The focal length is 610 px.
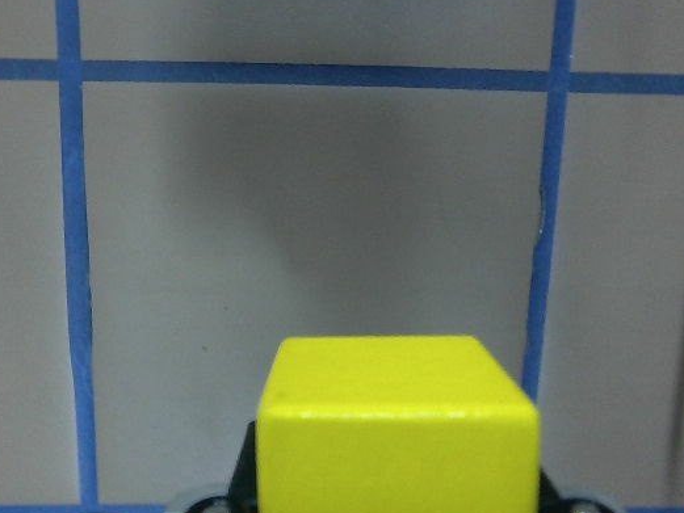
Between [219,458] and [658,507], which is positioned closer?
[219,458]

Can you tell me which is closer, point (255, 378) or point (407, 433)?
point (407, 433)

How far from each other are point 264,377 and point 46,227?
5.23 inches

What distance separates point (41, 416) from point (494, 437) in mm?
280

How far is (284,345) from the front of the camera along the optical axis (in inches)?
5.47

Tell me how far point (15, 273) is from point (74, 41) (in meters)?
0.117

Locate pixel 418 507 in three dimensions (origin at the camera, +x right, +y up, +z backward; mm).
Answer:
(13, -44, -106)

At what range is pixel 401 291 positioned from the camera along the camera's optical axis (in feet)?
1.038

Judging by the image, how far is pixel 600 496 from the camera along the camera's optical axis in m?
0.342

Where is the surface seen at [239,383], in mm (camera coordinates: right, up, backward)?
(-54, -67, -317)

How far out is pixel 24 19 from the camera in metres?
0.281

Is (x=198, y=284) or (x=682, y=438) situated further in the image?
(x=682, y=438)

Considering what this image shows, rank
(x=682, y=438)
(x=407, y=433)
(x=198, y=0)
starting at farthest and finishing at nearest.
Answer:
(x=682, y=438) → (x=198, y=0) → (x=407, y=433)

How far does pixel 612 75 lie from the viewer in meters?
0.307

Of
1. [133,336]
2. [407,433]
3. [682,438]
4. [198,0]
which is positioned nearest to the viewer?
[407,433]

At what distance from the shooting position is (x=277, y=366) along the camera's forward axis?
0.126m

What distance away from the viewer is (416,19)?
0.971 ft

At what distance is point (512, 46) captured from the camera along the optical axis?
301 mm

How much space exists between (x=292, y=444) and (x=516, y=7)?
26.4 centimetres

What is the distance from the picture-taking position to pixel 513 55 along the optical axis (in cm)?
30.2

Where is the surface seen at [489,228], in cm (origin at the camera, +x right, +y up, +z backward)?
(7.5, 1.4, -31.5)

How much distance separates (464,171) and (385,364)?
20.2 cm

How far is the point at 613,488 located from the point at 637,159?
181 mm
